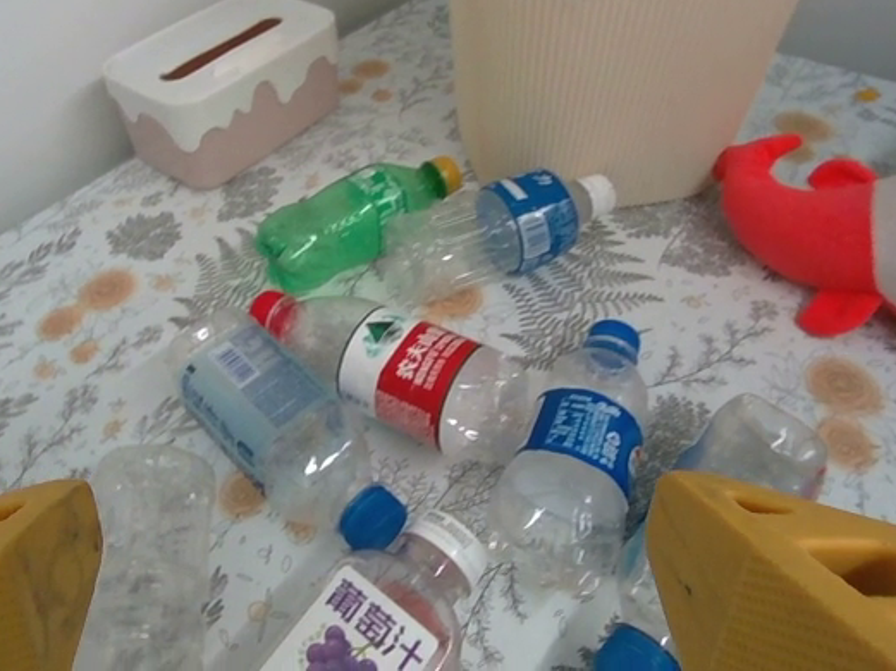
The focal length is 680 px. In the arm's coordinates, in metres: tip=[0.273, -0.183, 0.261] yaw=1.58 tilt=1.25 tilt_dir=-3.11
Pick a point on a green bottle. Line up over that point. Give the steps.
Green bottle: pixel (322, 236)
Going straight down, the gripper lands: below the picture
Offset right in the picture: about -0.046 m
Offset up in the picture: about 0.294 m
Picture right, in the arm's axes = (cos(yaw), sin(yaw)) = (cos(1.58), sin(1.58)) = (-0.009, 1.000)
Picture up, in the arm's axes = (-sin(yaw), cos(yaw)) = (-1.000, -0.009)
Move = offset right * picture right + offset up * picture up = -0.046 * (-0.009, 1.000) + 0.294 * (-1.000, -0.009) = (-0.294, -0.049) m
New position = tip + move = (0.273, -0.183) + (-0.294, -0.049) = (-0.021, -0.232) m
Distance to move = sqrt((-0.294)^2 + (-0.049)^2) = 0.298 m
Lined up to begin with (within 0.02 m)? 0.298 >= 0.02, so no
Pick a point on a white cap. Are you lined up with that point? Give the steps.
White cap: pixel (432, 525)
Going straight down, the gripper lands: below the picture
Offset right in the picture: about 0.011 m
Offset up in the picture: about 0.097 m
Picture right, in the arm's axes = (cos(yaw), sin(yaw)) = (cos(1.58), sin(1.58)) = (-0.009, 1.000)
Picture up, in the arm's axes = (-sin(yaw), cos(yaw)) = (-1.000, -0.009)
Move = offset right * picture right + offset up * picture up = 0.011 * (-0.009, 1.000) + 0.097 * (-1.000, -0.009) = (-0.097, 0.010) m
New position = tip + move = (0.273, -0.183) + (-0.097, 0.010) = (0.176, -0.173) m
Distance to move = sqrt((-0.097)^2 + 0.010^2) = 0.098 m
Lined up (within 0.02 m)? 0.098 >= 0.02, so no
